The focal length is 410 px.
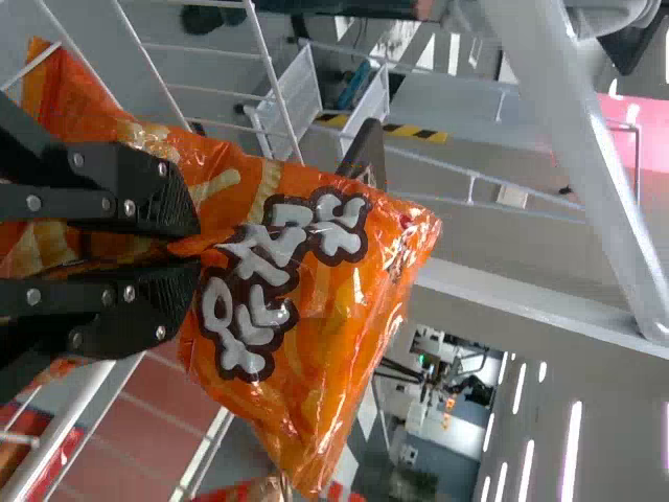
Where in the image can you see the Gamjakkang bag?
[304,283]

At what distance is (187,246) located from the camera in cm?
15.5

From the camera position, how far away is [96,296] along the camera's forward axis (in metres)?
0.117

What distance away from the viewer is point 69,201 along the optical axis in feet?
0.365
